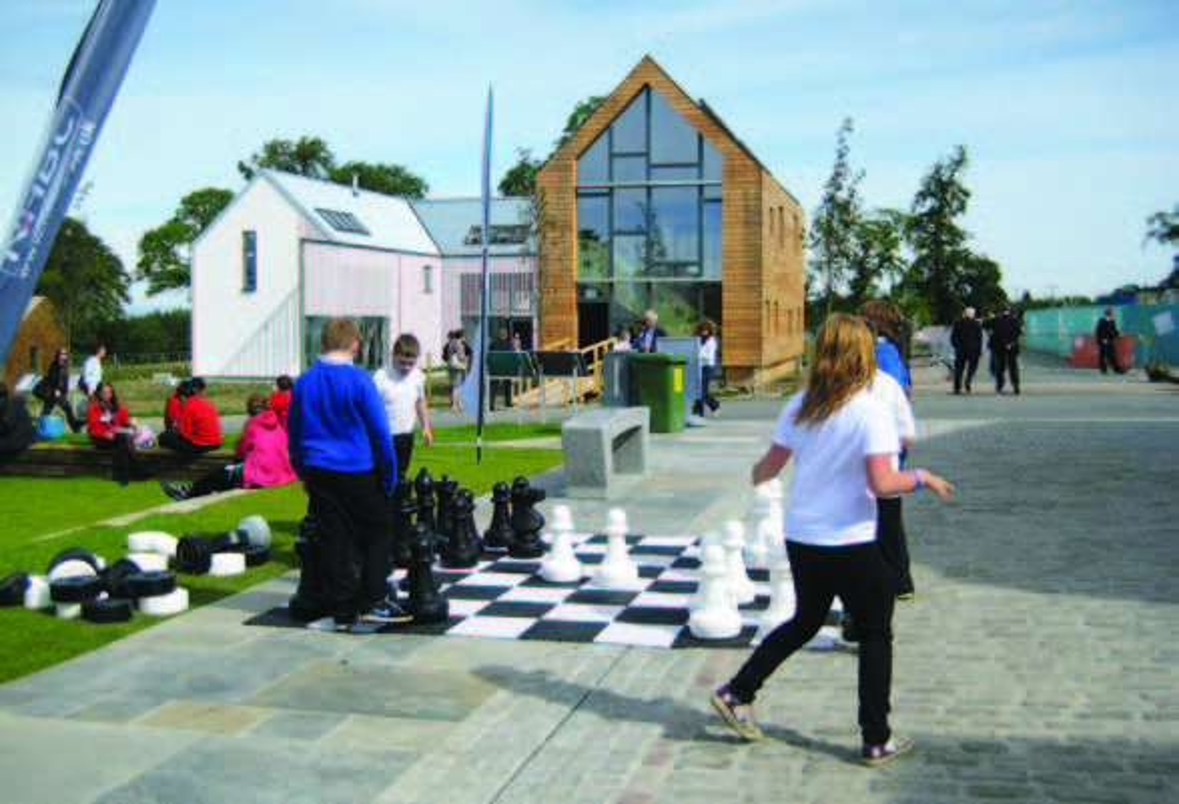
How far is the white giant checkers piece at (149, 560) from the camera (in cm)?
734.8
